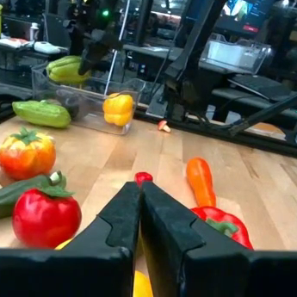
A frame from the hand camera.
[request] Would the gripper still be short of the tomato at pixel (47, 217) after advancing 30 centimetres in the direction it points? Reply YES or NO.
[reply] NO
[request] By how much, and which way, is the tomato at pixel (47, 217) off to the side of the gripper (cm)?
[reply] left 7.8 centimetres
